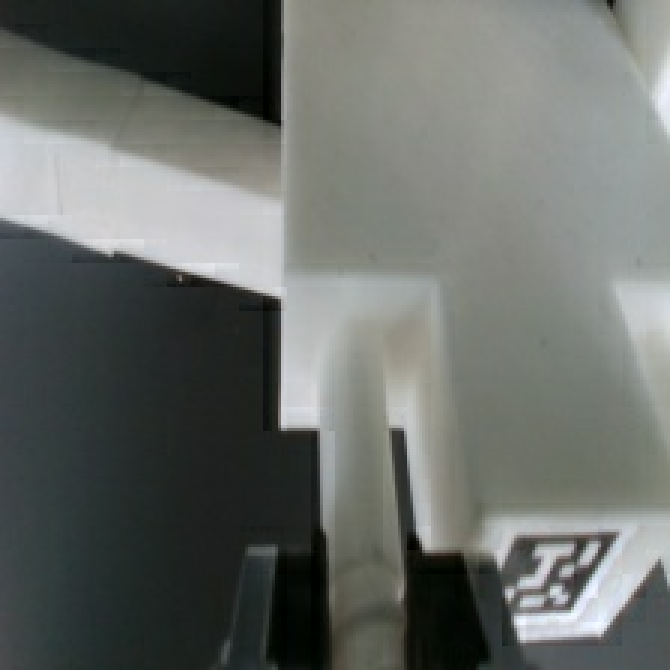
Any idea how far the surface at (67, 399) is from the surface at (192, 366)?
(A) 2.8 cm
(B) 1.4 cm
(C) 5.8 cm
C
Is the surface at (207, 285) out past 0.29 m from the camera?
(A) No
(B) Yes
A
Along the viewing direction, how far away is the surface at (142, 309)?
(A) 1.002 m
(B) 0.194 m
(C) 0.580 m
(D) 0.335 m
B
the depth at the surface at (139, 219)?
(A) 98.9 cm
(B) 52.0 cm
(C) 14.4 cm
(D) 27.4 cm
C
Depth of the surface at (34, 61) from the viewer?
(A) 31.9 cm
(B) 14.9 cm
B
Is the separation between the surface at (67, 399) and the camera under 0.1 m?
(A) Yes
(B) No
B
